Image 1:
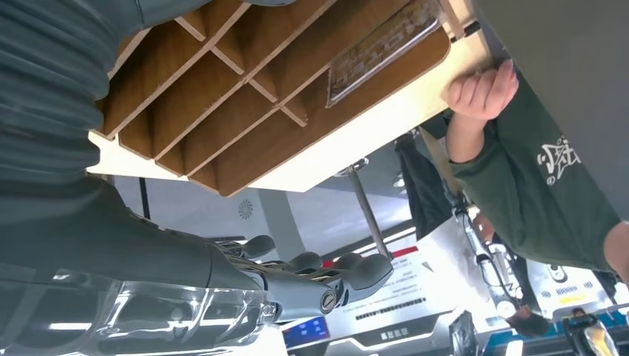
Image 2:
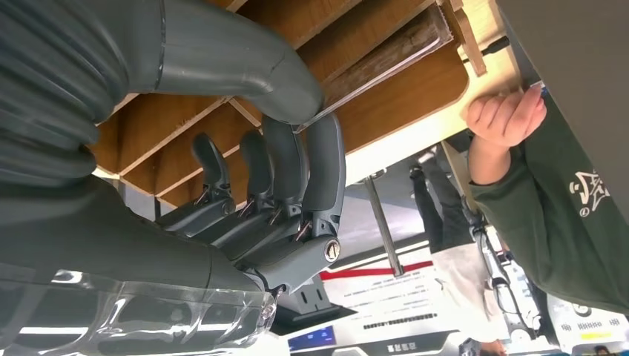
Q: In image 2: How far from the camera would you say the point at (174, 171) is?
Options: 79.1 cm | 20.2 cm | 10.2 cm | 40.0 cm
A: 20.2 cm
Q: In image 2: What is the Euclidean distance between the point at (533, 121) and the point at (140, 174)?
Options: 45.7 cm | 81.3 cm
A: 45.7 cm
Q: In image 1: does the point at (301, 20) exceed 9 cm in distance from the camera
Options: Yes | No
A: Yes
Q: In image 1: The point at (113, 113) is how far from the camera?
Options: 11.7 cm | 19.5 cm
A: 19.5 cm
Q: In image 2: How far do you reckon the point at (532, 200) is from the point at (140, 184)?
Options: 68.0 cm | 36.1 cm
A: 68.0 cm
